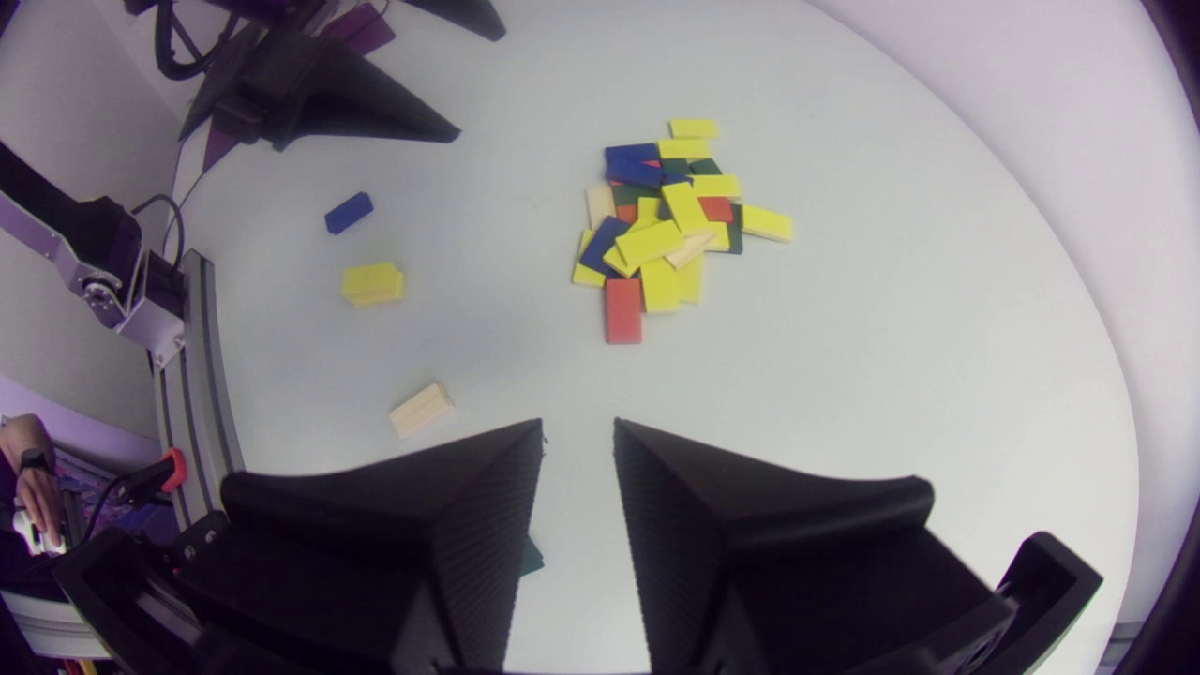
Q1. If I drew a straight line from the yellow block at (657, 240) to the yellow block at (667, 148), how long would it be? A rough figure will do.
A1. roughly 11 cm

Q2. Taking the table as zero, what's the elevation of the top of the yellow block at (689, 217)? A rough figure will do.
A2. roughly 2 cm

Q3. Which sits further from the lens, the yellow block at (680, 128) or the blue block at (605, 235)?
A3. the yellow block

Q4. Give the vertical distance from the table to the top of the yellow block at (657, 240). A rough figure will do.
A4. roughly 2 cm

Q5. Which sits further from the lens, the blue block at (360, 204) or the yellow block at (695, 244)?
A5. the blue block

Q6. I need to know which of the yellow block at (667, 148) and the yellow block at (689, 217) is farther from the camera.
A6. the yellow block at (667, 148)

